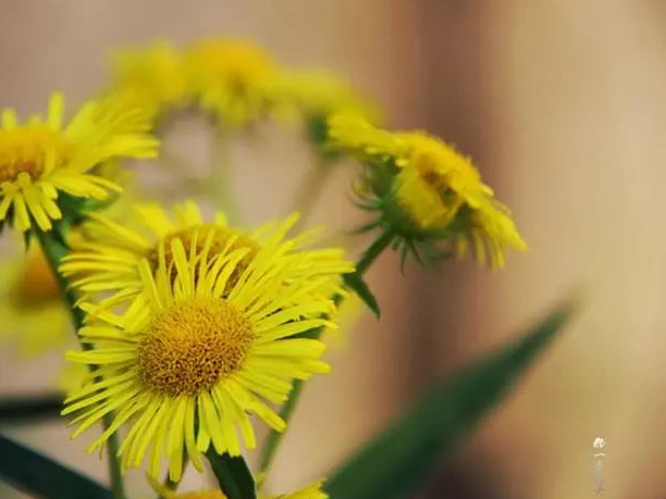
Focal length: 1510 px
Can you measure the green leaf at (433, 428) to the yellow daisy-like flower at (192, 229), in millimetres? Around 53 millimetres.
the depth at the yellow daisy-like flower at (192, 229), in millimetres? I'd say 183 millimetres.
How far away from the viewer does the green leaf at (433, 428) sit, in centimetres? 21.3 centimetres from the camera.
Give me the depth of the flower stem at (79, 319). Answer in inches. Close to 7.1 inches.
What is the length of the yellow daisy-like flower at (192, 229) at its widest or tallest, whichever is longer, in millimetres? Best guess, 33 millimetres.
